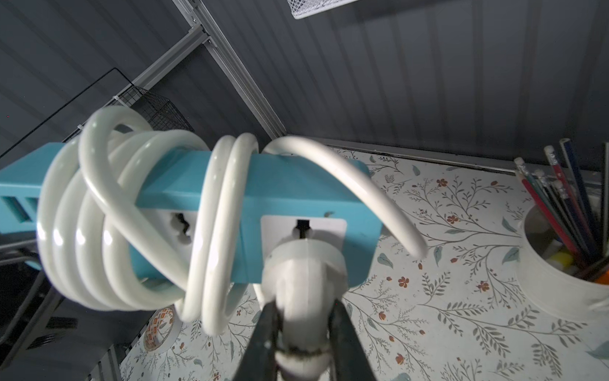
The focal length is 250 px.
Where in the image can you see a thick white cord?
(80, 227)

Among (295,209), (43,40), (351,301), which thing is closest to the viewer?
(295,209)

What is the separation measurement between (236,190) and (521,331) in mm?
404

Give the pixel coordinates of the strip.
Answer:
(290, 186)

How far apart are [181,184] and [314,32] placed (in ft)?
1.594

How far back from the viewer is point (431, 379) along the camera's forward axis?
1.083 feet

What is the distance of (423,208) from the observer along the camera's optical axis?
46.1 centimetres

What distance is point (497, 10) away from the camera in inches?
11.45

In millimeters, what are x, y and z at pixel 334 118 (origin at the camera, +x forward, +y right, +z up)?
(651, 81, 182)

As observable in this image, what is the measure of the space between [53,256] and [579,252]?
43.1 centimetres

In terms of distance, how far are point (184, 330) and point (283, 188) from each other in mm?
626

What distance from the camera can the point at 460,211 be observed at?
1.391 ft

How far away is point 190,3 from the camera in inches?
23.36

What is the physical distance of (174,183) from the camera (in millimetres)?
95

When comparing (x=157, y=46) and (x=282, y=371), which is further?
(x=157, y=46)

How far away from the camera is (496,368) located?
1.004 feet

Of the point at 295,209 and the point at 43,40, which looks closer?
the point at 295,209

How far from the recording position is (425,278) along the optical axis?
1.301ft

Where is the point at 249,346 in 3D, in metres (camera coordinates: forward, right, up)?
(0.072, -0.016, -0.041)
